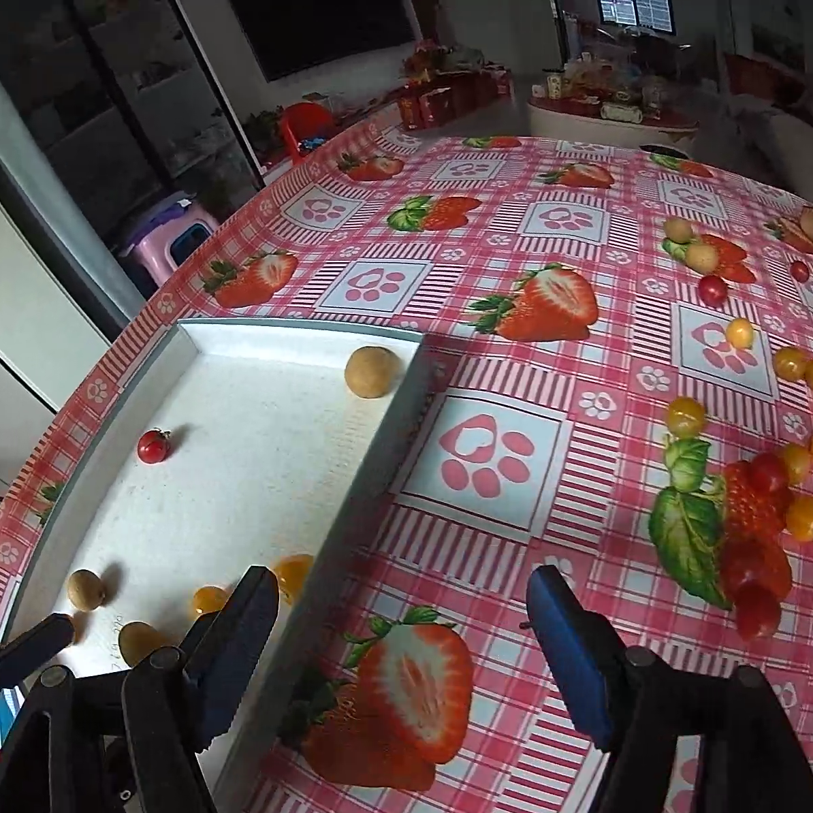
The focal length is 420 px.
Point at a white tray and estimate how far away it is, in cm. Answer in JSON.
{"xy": [280, 462], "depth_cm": 22.5}
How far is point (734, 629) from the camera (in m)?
0.127
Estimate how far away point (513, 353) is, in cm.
22.8
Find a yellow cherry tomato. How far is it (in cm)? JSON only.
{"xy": [685, 416], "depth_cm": 16.6}
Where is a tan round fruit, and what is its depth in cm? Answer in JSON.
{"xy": [371, 370], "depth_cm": 21.7}
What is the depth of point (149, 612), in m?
0.195
